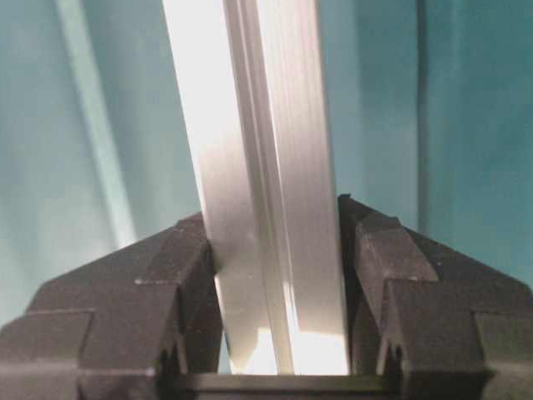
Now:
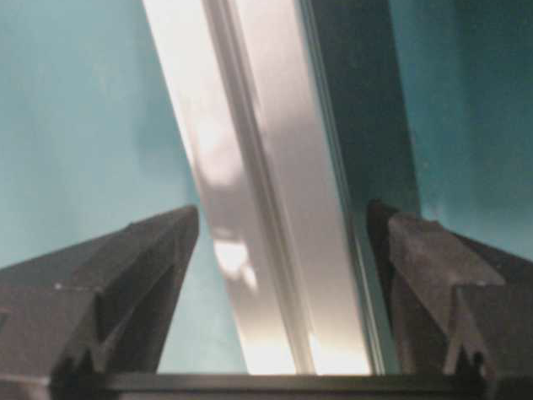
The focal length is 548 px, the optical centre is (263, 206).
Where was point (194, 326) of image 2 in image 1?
[82, 181]
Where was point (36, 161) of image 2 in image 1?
out of view
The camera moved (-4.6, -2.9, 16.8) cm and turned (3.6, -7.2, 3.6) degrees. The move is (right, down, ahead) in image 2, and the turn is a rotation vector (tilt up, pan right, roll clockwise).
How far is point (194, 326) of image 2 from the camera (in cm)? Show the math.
Match in image 1: (82, 181)
Lens distortion: small
Corrected for the turn = (82, 181) rotated by (-3.6, 7.2, -3.6) degrees = (156, 225)
Disparity in y = 225 - 326 = -101 px
Pixels from centre = 225 - 206 = 19 px
Depth = (focal length * move down - pixels from centre * move ahead) / disparity = (548 * (-2.9) - 19 * 16.8) / (-101) = (-1589.2 - 319.2) / (-101) = -1908.4 / (-101) = 18.9 cm
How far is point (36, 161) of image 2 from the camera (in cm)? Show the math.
Match in image 1: out of view, so can't triangulate
Estimated depth: about 17.8 cm
